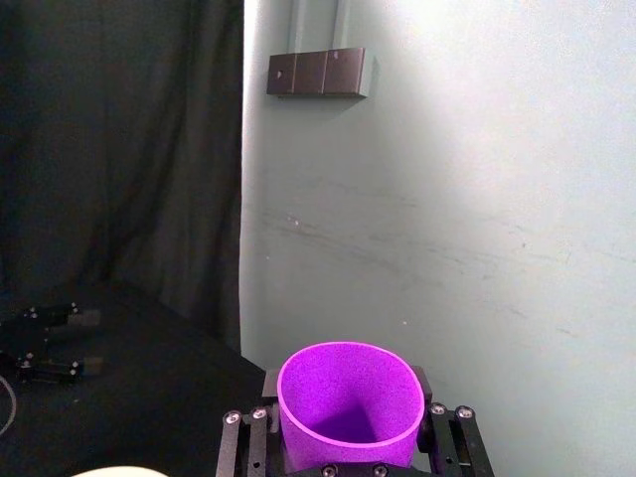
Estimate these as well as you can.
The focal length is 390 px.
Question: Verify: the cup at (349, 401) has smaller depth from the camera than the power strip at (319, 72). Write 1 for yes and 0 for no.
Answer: 1

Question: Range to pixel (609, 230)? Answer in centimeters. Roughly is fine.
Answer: Approx. 56 cm.

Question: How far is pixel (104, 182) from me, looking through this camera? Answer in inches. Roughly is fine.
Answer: Approx. 33 in.

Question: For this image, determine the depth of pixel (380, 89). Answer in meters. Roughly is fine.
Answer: Approx. 0.77 m.

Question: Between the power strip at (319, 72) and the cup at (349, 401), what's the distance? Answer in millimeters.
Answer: Approx. 784 mm.

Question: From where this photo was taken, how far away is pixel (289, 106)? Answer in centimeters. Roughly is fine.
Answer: Approx. 93 cm.

